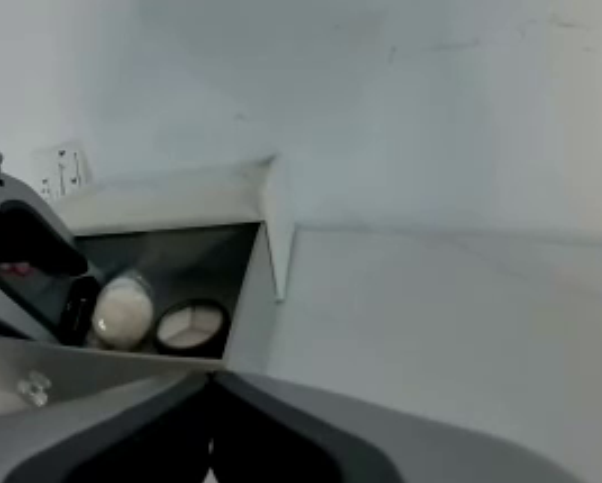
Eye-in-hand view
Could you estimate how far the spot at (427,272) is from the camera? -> 28.2 cm.
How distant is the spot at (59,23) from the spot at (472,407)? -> 50.6 cm.
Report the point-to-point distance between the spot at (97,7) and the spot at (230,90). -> 18.4 cm.
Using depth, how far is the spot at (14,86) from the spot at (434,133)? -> 51.1 cm.
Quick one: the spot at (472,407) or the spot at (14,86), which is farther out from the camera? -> The spot at (14,86).
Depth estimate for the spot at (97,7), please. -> 27.3 cm.
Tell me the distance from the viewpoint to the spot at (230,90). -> 31.4 cm.
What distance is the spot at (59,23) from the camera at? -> 27.9 cm.
